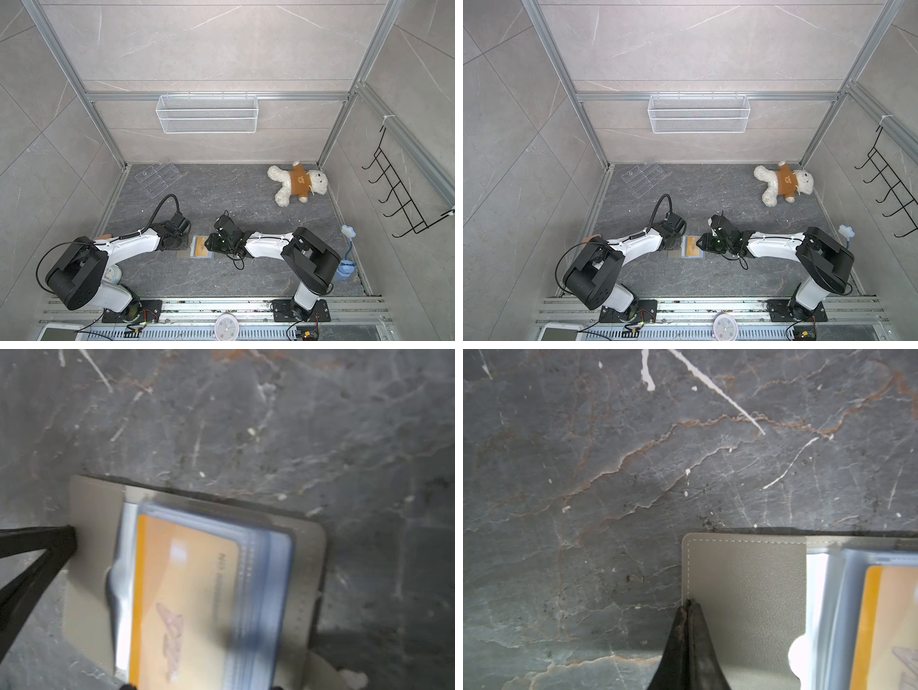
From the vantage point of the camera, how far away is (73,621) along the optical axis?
0.198 meters

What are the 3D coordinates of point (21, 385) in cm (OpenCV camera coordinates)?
(-15.8, -9.5, 21.7)

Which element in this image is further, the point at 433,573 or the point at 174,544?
the point at 174,544

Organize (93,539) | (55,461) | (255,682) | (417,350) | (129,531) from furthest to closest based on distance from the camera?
(55,461)
(93,539)
(129,531)
(255,682)
(417,350)

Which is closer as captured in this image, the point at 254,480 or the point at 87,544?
the point at 254,480

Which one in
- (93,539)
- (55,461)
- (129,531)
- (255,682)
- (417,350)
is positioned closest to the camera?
(417,350)

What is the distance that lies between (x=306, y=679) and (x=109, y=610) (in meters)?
0.121

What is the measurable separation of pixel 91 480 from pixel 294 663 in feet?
0.465

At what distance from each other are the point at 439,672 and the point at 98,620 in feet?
0.558

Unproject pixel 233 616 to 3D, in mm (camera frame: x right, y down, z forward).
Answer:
(2, 34, 110)

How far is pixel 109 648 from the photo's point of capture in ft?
0.574

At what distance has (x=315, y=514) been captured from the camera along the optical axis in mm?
101

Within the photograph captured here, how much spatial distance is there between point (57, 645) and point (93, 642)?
0.059 meters

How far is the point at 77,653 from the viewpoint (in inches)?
7.89

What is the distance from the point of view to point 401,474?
8.7 cm

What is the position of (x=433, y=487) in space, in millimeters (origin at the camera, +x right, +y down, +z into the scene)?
(54, -8, 83)

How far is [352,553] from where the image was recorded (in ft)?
0.312

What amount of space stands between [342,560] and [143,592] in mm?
88

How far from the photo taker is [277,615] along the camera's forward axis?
4.18 inches

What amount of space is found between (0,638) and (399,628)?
173 millimetres

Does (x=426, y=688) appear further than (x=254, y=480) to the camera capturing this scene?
No

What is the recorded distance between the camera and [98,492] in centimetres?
16.8

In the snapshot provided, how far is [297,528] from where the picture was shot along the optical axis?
0.341 ft
